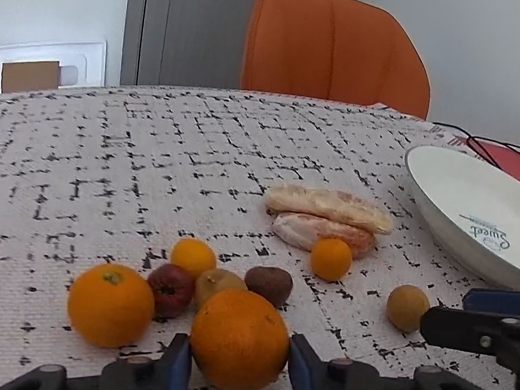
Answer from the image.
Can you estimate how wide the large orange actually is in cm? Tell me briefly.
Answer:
The estimated width of the large orange is 3.3cm.
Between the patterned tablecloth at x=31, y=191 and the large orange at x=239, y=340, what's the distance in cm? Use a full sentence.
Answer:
distance from the patterned tablecloth to the large orange is roughly 19.8cm
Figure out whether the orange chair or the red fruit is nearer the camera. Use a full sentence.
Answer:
The nearer to the camera, of the red fruit and the orange chair, is the red fruit.
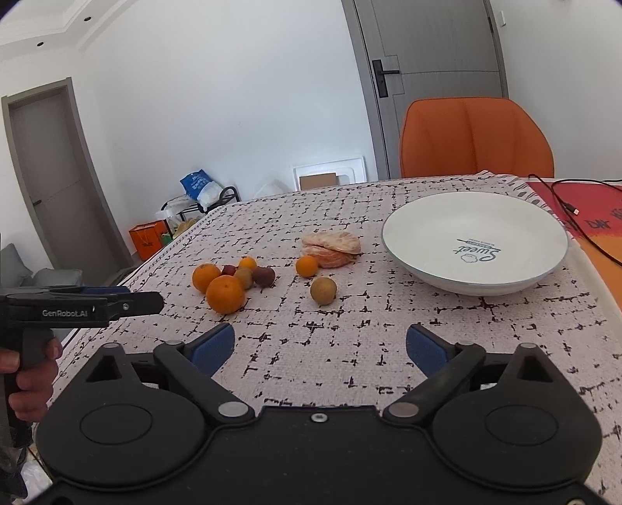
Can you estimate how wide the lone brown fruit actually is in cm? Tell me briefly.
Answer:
The estimated width of the lone brown fruit is 2.6cm.
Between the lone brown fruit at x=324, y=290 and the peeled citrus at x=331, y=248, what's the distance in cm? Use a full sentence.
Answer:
distance from the lone brown fruit to the peeled citrus is roughly 7.0cm
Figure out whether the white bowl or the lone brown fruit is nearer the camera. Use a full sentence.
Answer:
The nearer to the camera, of the lone brown fruit and the white bowl, is the lone brown fruit.
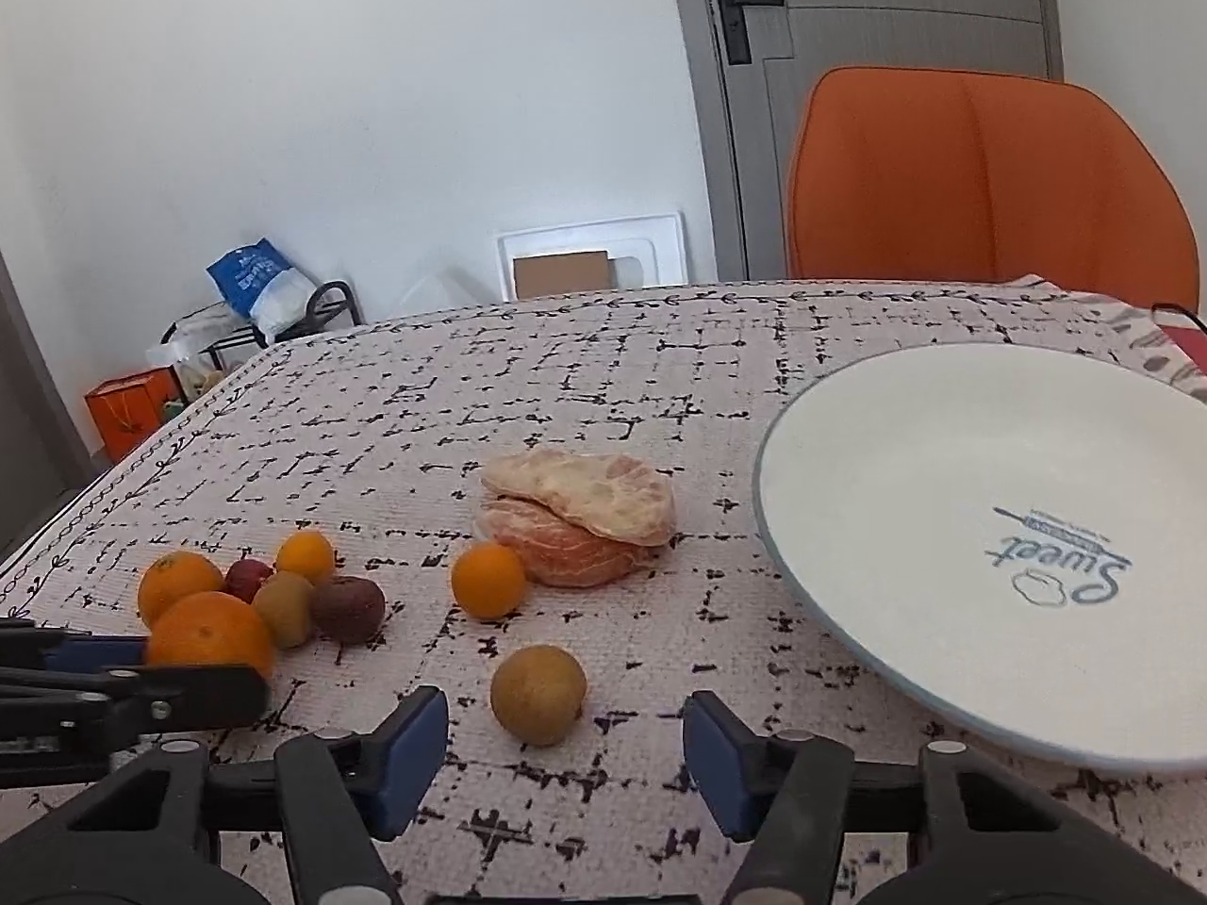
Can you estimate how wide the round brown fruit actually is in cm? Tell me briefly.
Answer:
The estimated width of the round brown fruit is 2.5cm.
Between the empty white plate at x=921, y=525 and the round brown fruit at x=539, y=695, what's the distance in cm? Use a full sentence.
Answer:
distance from the empty white plate to the round brown fruit is roughly 14.0cm
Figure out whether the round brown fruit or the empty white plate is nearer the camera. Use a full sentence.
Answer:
The nearer to the camera, of the empty white plate and the round brown fruit, is the round brown fruit.
